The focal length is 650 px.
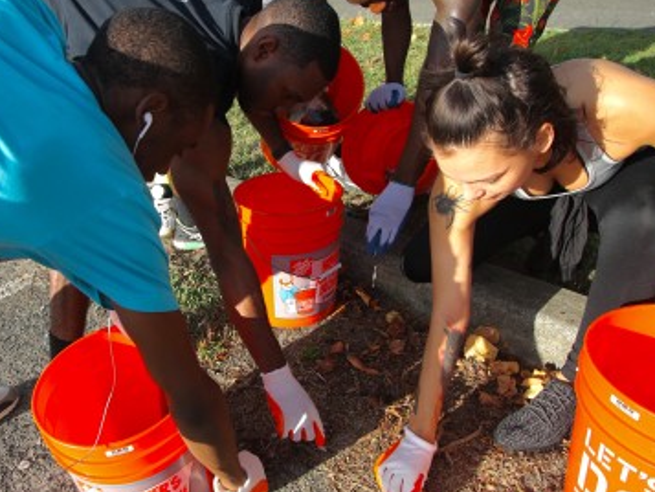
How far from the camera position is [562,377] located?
2.22 meters

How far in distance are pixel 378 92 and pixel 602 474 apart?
2.23 meters

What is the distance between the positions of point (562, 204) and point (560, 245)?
0.16 meters

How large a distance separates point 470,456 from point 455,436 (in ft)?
0.29

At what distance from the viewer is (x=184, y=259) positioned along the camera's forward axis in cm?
319

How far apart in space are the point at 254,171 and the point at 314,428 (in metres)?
2.03

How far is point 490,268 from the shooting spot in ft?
8.74

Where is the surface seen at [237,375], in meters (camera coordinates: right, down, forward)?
(-0.35, 0.50, 2.48)

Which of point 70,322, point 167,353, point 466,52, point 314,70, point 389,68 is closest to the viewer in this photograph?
point 167,353

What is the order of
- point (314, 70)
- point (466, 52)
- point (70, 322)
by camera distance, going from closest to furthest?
point (466, 52) < point (314, 70) < point (70, 322)

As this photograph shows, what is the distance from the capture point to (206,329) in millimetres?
2692

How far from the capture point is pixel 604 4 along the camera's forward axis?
728cm

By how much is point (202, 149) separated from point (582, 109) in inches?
45.8

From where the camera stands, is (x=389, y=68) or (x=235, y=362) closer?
(x=235, y=362)

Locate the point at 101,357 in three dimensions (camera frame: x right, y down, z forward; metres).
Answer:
(-0.72, 0.35, 1.98)

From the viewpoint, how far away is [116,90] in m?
1.34

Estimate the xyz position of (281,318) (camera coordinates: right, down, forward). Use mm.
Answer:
(-197, 303, 2702)

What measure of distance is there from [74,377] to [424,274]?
1345 millimetres

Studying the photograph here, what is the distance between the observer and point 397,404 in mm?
2310

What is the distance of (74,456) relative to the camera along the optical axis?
151 cm

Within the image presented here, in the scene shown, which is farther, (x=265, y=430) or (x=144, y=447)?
(x=265, y=430)

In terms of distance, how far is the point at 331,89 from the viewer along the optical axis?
2936 millimetres

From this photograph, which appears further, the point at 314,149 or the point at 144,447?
the point at 314,149
